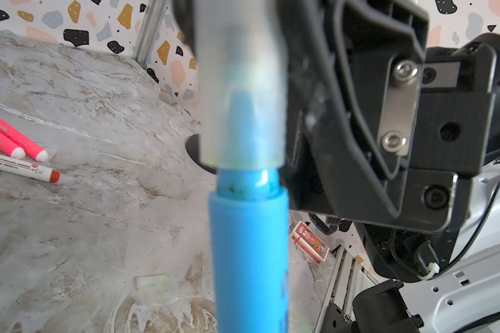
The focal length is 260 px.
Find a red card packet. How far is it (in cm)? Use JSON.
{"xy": [303, 237], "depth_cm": 56.2}
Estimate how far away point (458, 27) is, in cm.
46.3
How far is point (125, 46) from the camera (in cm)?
69.1
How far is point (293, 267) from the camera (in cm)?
50.7
